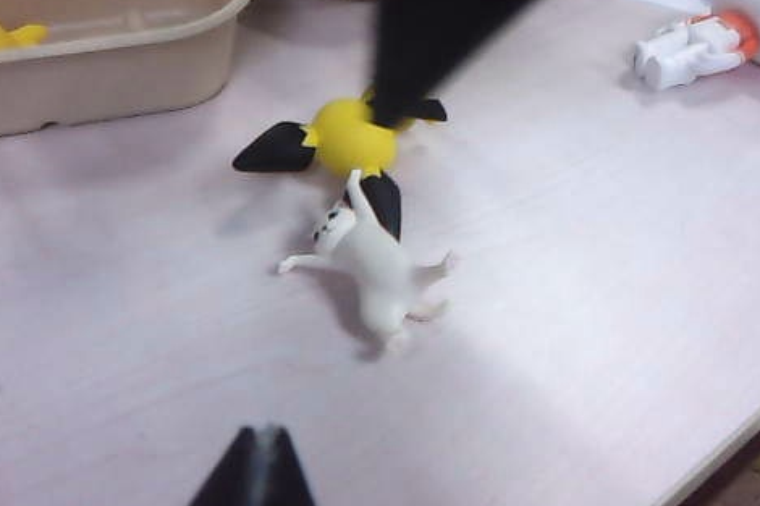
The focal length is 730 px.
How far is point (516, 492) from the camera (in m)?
0.192
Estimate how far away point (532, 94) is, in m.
0.317
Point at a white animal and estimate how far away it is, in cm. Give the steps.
Pixel: (354, 246)
Endpoints: (322, 223), (438, 313)
Size in the image = √((438 - 322)² + (313 - 223)²) = 147 px
True size ≈ 4.7 cm
Depth = focal length × true size / size in the image = 730 × 4.7 / 147 = 23.3 cm
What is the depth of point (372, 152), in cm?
26.1
